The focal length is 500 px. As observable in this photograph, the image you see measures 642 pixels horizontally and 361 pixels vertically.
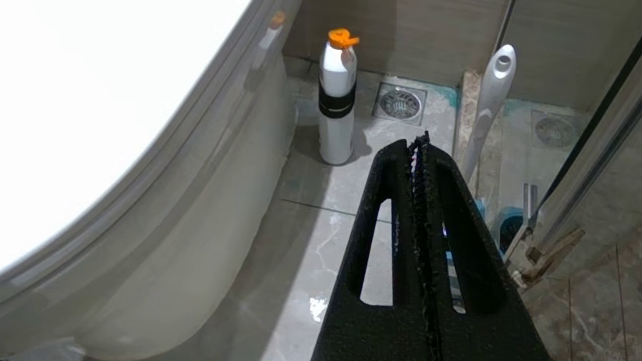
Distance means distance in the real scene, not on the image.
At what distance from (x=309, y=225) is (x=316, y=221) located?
0.01 meters

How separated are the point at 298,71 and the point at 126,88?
69.5 centimetres

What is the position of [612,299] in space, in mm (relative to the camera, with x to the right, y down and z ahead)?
(465, 190, 760)

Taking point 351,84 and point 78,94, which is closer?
point 78,94

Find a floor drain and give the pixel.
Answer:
[399,104]

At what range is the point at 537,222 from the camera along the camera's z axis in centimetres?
44.2

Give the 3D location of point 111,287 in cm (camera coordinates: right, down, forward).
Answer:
(-18.3, 9.4, 45.3)

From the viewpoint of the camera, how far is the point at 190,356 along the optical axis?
0.74 m

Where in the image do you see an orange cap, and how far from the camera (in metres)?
(340, 38), 0.729 metres

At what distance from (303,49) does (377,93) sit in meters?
0.19

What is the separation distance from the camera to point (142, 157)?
38.8 centimetres

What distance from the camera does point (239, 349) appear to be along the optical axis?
2.446 ft

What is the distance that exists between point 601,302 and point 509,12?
505 mm

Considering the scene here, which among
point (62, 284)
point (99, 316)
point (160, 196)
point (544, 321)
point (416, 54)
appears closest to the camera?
point (62, 284)

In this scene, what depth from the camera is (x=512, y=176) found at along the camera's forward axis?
58.2cm

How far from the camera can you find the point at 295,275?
0.81m

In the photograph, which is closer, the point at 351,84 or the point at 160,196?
the point at 160,196

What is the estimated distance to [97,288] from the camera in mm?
436

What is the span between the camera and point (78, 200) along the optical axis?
1.187 ft
